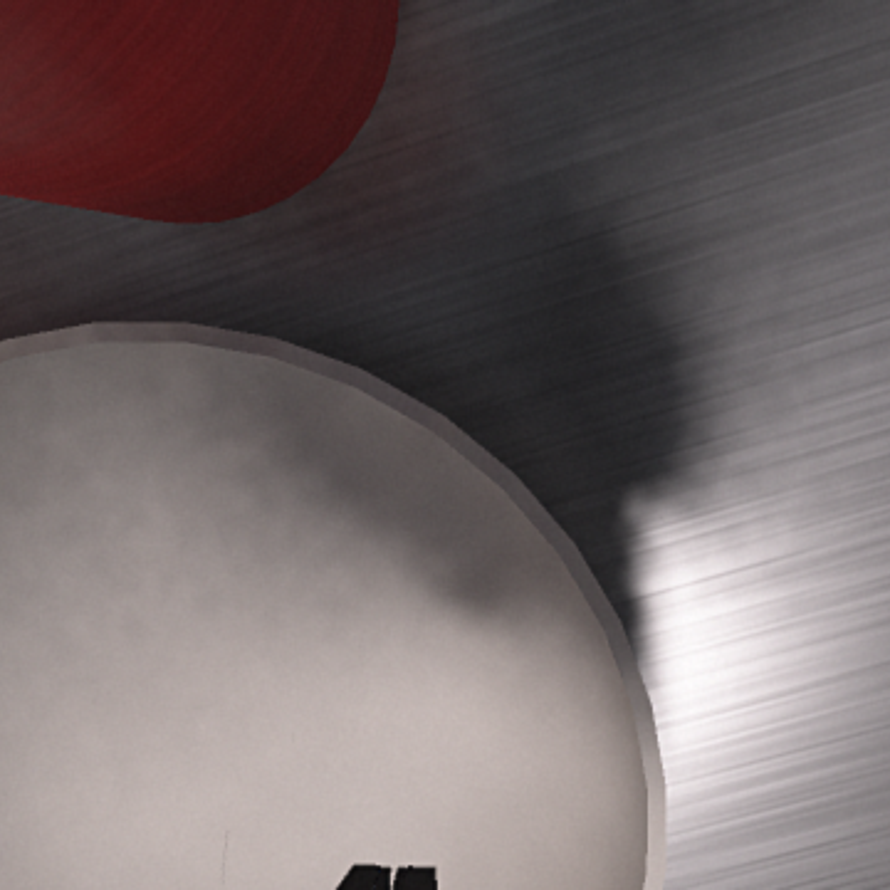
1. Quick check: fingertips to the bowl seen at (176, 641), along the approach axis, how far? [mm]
69
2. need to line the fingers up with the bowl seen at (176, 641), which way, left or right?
left
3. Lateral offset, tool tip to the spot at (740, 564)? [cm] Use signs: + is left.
-6
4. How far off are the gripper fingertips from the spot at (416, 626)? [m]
0.07
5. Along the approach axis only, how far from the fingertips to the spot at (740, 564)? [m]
0.07
